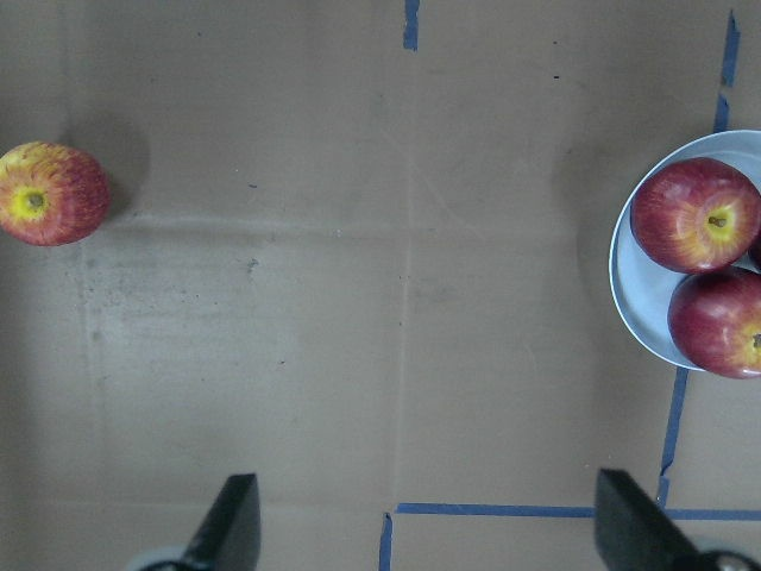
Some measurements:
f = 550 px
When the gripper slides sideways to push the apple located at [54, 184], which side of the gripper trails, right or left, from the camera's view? right
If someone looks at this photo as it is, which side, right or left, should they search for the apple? left
